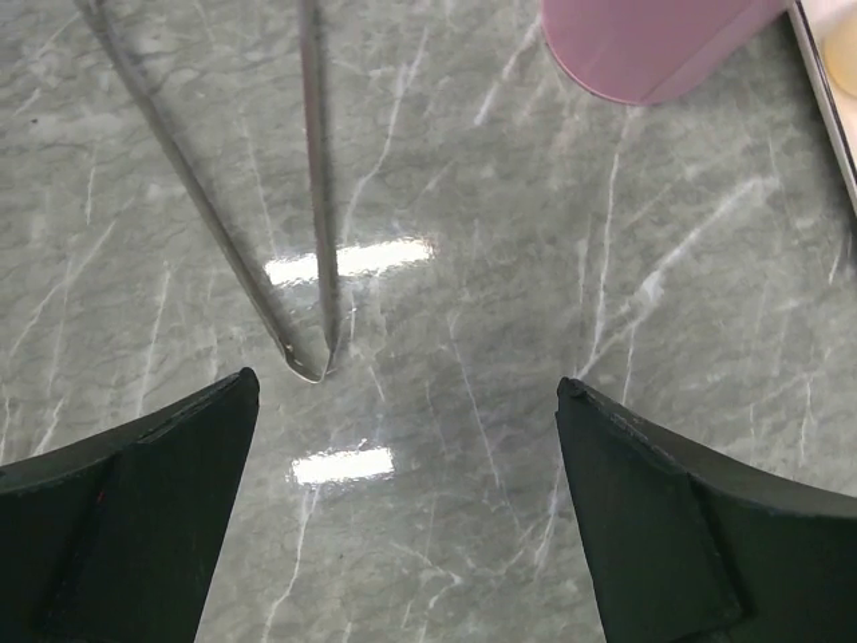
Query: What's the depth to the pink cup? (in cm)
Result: ~23.3 centimeters.
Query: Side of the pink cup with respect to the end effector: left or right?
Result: Right.
